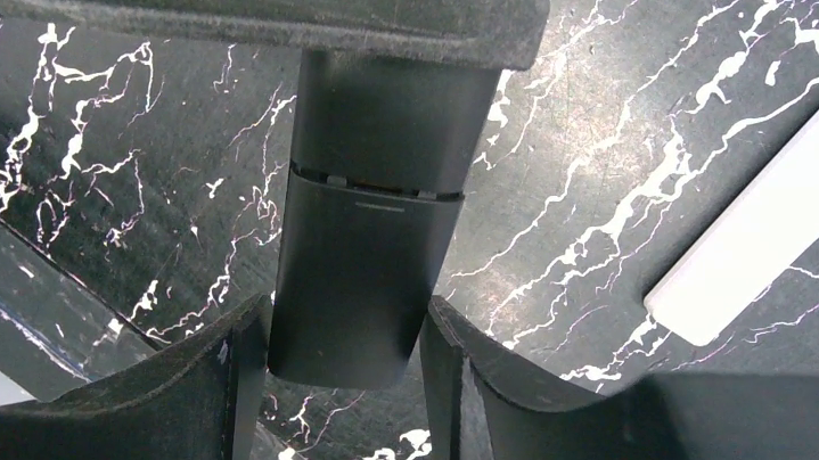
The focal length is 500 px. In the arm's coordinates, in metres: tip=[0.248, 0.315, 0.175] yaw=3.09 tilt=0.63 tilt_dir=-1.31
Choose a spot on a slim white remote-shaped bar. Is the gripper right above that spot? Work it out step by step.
Slim white remote-shaped bar: pixel (792, 202)
Where the gripper would land: (342, 304)
Error right in the image ≈ 0.194 m
Error up in the image ≈ 0.013 m
Image right, in the arm's axes = (cos(yaw), sin(yaw)) = (cos(3.09), sin(3.09)) = (-0.999, 0.052)
Image up, in the arm's axes = (-sin(yaw), cos(yaw)) = (-0.052, -0.999)
Move = error right × image right + error up × image up = 0.194 × (-0.999, 0.052) + 0.013 × (-0.052, -0.999) = (-0.194, -0.003) m
Target = tip + move = (0.248, 0.315) + (-0.194, -0.003) = (0.054, 0.312) m
Length of the move = √((-0.194)² + (-0.003)²) = 0.194 m
Lined up (within 0.02 m)? 0.194 ≥ 0.02, so no
